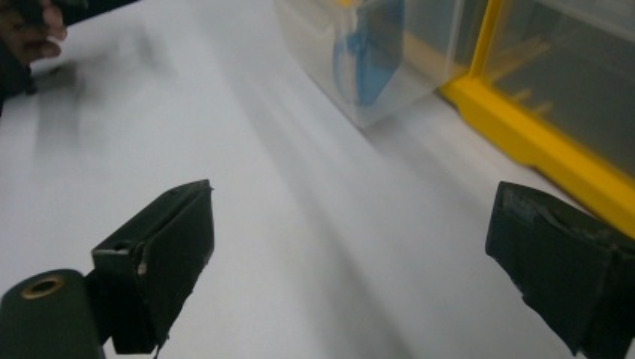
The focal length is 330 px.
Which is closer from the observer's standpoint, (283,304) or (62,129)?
(283,304)

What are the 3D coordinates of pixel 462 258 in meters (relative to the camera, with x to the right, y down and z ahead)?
(0.078, 0.042, 0.173)

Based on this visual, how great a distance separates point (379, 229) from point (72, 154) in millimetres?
268

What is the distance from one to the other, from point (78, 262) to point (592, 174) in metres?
0.307

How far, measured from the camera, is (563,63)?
15.7 centimetres

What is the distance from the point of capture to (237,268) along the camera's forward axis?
192 millimetres

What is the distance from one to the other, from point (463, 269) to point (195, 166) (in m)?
0.193

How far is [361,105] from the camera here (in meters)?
0.194

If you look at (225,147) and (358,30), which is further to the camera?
(225,147)

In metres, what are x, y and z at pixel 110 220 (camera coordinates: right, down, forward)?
(-0.147, 0.029, 0.230)

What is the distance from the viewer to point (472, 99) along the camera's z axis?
0.207 metres

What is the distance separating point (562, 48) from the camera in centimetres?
15.5

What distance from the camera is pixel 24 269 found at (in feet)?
0.717

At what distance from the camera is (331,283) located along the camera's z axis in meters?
0.177

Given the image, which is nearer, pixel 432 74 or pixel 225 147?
pixel 432 74

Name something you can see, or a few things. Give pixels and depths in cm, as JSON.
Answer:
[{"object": "drawer", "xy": [375, 51], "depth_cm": 16.8}]

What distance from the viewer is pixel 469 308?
158 mm

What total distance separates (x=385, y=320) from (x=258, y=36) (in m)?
0.296
